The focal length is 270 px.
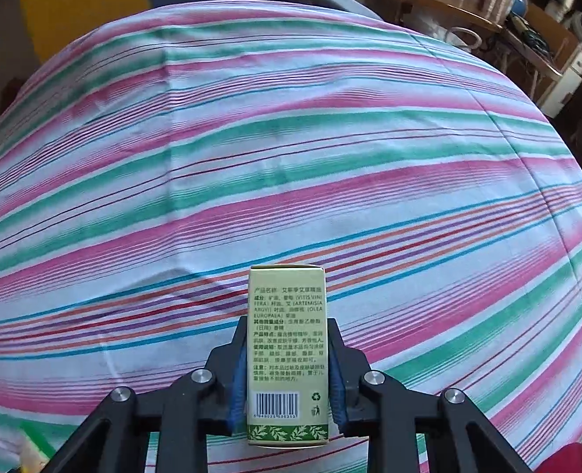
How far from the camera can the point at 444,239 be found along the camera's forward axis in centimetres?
15.7

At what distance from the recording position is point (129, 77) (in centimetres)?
20.4

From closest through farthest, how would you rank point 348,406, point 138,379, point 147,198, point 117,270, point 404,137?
point 348,406
point 138,379
point 117,270
point 147,198
point 404,137

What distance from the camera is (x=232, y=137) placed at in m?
0.184

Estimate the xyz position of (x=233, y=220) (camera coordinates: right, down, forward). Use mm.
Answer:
(-34, -10, 157)

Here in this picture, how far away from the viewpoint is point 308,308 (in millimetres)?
98

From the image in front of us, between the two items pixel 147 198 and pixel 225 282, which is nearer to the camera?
pixel 225 282

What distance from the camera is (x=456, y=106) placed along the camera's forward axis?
0.732 feet

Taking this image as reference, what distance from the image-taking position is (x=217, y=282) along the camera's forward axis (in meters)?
0.141

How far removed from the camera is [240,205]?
0.161m

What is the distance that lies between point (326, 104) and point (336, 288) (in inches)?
5.88

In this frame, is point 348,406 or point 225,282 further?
point 225,282

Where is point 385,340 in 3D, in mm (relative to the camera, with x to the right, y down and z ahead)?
(50, 54, 129)

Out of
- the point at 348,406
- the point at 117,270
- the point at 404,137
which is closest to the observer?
the point at 348,406

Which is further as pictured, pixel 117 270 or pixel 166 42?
pixel 166 42

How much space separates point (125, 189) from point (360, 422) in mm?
192

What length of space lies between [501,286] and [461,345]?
57mm

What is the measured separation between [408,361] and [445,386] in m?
0.030

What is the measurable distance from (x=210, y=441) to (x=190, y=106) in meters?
0.237

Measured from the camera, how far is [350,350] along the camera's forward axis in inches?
3.64

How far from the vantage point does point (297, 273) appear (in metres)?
0.104

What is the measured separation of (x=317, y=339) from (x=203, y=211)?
104 millimetres

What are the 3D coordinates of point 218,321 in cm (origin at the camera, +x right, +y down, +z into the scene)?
(-3.7, 4.3, 13.2)
